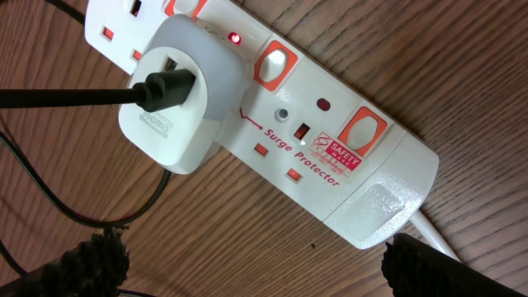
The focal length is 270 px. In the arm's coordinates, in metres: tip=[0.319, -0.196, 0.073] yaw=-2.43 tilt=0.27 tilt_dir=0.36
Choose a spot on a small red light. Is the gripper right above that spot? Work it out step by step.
Small red light: at (235, 38)
Where the gripper would land: (288, 179)
Offset right in the image ≈ -0.029 m
Offset up in the image ≈ 0.072 m
Image right, in the arm's axes = (cos(yaw), sin(yaw)) = (cos(-2.43), sin(-2.43)) = (-0.757, -0.653)
Image up, in the arm's axes = (-sin(yaw), cos(yaw)) = (0.653, -0.757)
Move = offset right · image right + offset up · image up = -0.029 · (-0.757, -0.653) + 0.072 · (0.653, -0.757) = (0.069, -0.036) m
New position = tip + move = (0.319, -0.196) + (0.069, -0.036) = (0.388, -0.232) m
Length of the move = √(0.069² + (-0.036)²) = 0.078 m
Lined up (within 0.02 m)? 0.078 ≥ 0.02, so no
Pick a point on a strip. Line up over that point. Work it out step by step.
Strip: at (330, 157)
Where the gripper would land: (288, 179)
Offset right in the image ≈ 0.021 m
Offset up in the image ≈ 0.015 m
Image right, in the arm's axes = (cos(yaw), sin(yaw)) = (cos(-2.43), sin(-2.43)) = (-0.757, -0.653)
Image up, in the arm's axes = (-sin(yaw), cos(yaw)) = (0.653, -0.757)
Move = offset right · image right + offset up · image up = 0.021 · (-0.757, -0.653) + 0.015 · (0.653, -0.757) = (-0.006, -0.025) m
New position = tip + move = (0.319, -0.196) + (-0.006, -0.025) = (0.313, -0.221) m
Length of the move = √((-0.006)² + (-0.025)²) = 0.026 m
Lined up already (within 0.02 m)? 0.026 ≥ 0.02, so no
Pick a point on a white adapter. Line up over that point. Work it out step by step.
White adapter: at (175, 134)
Where the gripper would land: (288, 179)
Offset right in the image ≈ -0.044 m
Offset up in the image ≈ 0.031 m
Image right, in the arm's axes = (cos(yaw), sin(yaw)) = (cos(-2.43), sin(-2.43)) = (-0.757, -0.653)
Image up, in the arm's axes = (-sin(yaw), cos(yaw)) = (0.653, -0.757)
Move = offset right · image right + offset up · image up = -0.044 · (-0.757, -0.653) + 0.031 · (0.653, -0.757) = (0.054, 0.005) m
New position = tip + move = (0.319, -0.196) + (0.054, 0.005) = (0.373, -0.191) m
Length of the move = √(0.054² + 0.005²) = 0.054 m
Lined up already (within 0.02 m)? 0.054 ≥ 0.02, so no
